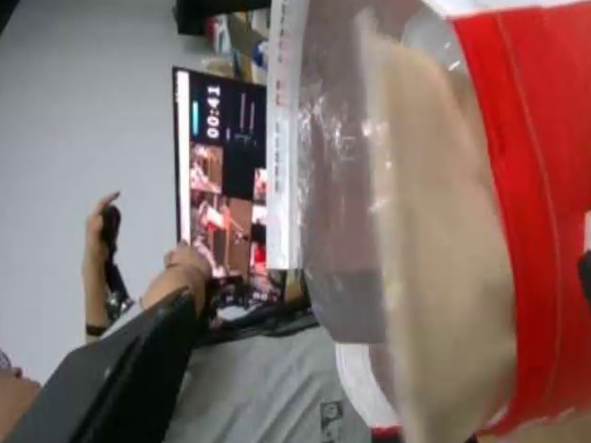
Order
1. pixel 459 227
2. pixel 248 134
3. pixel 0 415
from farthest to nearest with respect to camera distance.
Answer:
pixel 248 134, pixel 0 415, pixel 459 227

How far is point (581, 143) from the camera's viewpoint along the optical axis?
0.585ft

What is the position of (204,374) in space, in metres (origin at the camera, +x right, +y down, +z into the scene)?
(-0.168, 0.219, 0.895)

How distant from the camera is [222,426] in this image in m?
0.841

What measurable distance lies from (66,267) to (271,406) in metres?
2.730

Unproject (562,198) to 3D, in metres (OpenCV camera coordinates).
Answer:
(0.106, -0.007, 0.172)

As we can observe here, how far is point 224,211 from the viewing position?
4.519ft

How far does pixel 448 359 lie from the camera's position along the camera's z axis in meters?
0.155

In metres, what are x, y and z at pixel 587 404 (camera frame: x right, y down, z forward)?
(0.134, 0.063, 0.196)

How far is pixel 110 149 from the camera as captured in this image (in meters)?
3.903

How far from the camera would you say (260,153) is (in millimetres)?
1308

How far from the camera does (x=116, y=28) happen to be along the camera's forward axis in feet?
16.342

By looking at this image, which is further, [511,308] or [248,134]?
[248,134]

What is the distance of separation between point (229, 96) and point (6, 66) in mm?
3945

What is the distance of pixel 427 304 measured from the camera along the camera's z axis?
0.154 m

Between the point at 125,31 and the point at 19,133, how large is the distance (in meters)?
1.509

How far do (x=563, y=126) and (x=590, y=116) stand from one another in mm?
16

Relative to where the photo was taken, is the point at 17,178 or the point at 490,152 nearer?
the point at 490,152

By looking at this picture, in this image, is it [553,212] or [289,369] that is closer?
[553,212]

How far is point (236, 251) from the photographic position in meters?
1.432

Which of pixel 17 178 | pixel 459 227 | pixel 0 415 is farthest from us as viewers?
pixel 17 178

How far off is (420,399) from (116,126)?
4267 millimetres

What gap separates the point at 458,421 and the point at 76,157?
4057 millimetres
